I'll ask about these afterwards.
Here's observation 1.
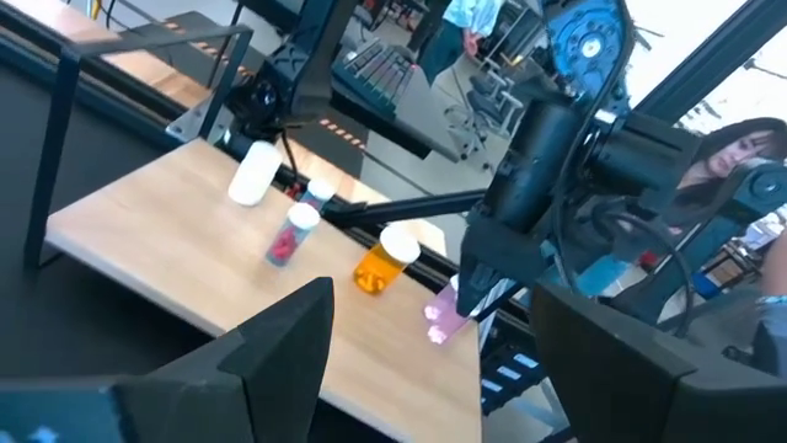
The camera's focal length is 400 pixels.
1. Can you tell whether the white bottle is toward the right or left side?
Left
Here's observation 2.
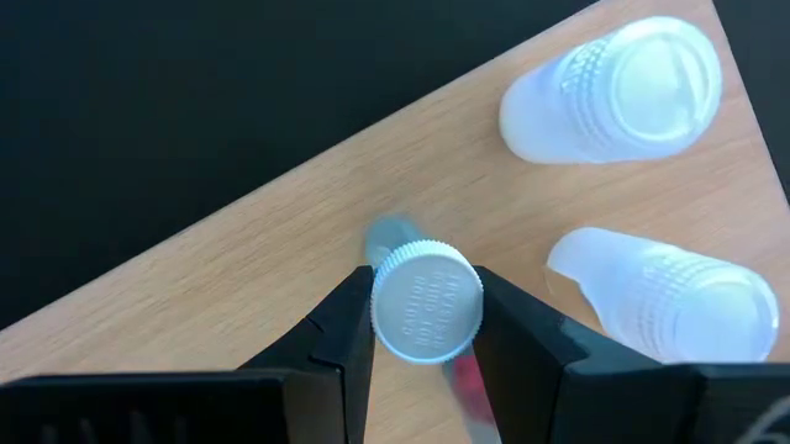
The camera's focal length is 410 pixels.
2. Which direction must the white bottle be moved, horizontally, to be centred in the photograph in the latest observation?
Left
